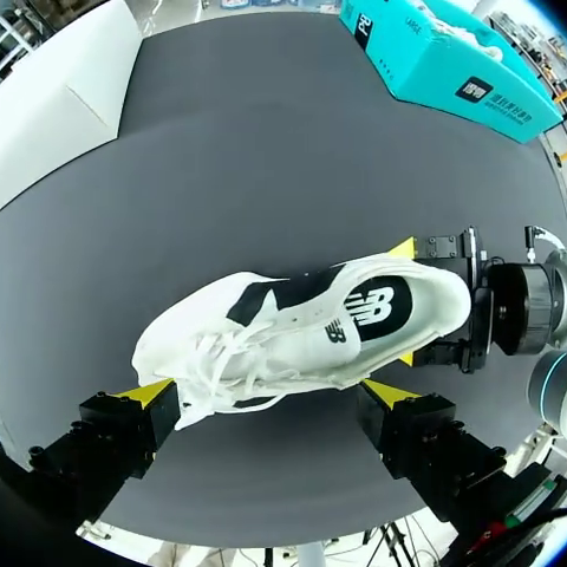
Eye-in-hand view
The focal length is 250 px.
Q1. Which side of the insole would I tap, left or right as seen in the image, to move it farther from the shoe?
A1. left

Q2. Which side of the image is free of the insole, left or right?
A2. left

